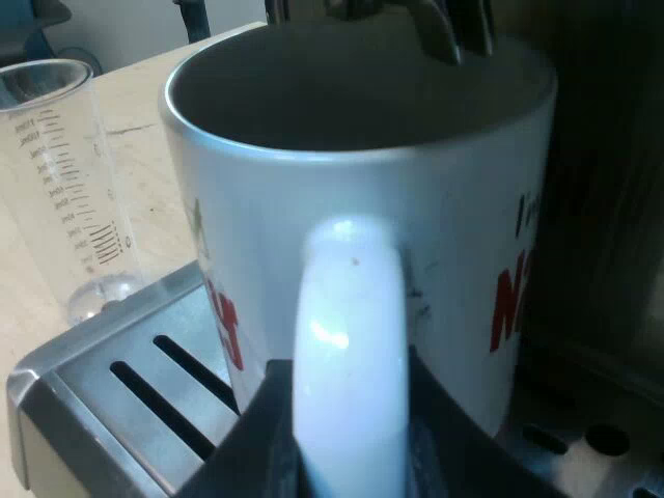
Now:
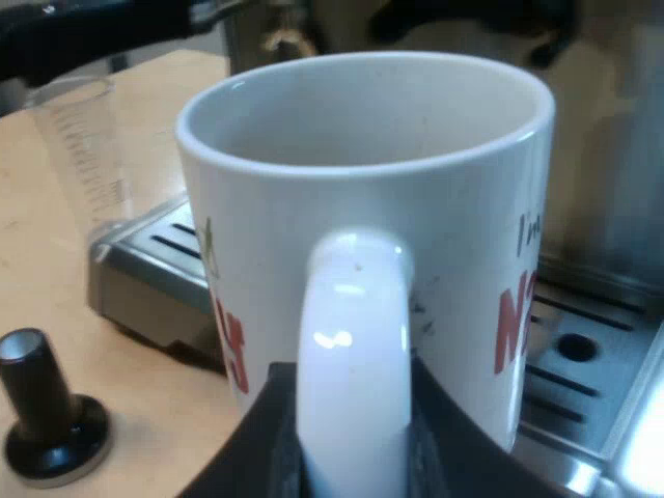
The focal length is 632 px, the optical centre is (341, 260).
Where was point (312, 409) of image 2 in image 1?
moved
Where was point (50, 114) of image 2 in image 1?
[5, 114]
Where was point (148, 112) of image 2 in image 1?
hidden
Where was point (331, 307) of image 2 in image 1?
moved
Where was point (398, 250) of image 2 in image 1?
moved
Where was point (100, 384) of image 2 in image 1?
out of view
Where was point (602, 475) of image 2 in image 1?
out of view
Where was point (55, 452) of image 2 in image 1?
out of view
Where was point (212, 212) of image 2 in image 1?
moved
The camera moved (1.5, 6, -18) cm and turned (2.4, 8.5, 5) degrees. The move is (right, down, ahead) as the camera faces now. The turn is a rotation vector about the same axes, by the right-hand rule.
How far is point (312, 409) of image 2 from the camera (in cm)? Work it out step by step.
Match in image 1: it moved, so can't triangulate
Depth ≈ 8.7 cm
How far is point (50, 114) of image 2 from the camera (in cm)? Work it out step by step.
Match in image 1: (5, 114)
Lens distortion: small
Corrected for the turn = (5, 114) rotated by (-2.4, -8.5, -5) degrees = (-135, 165)
Disparity in x = -135 - 50 = -185 px
Pixels from centre = -135 - 341 = -476 px
Depth = (focal length × move right - pixels from centre × move ahead) / disparity = (632 × 1.5 - (-476) × (-18)) / (-185) = (948 - 8568) / (-185) = -7620 / (-185) = 41.2 cm
